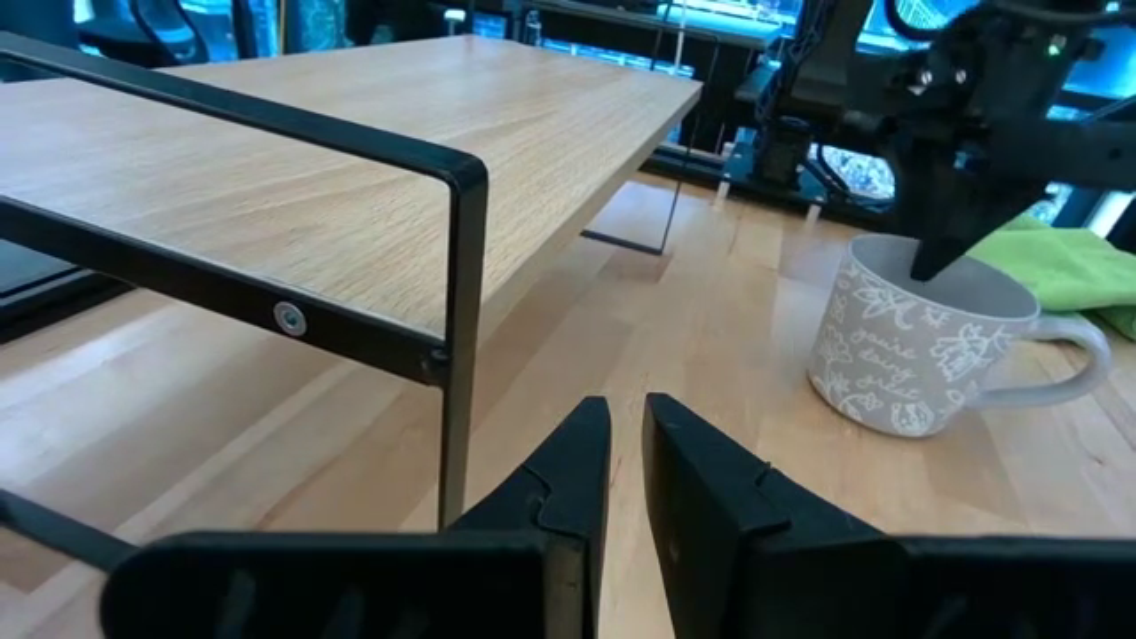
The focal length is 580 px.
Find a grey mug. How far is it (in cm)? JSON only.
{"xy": [913, 336], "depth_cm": 31.9}
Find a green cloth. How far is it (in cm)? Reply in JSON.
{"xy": [1067, 265], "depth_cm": 55.9}
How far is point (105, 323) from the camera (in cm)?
33.7
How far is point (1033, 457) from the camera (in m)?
0.36
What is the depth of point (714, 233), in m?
0.61
